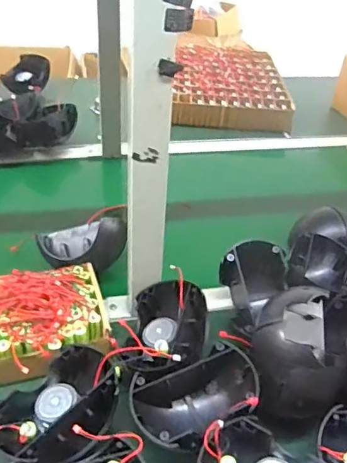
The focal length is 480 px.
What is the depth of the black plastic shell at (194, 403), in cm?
52.6
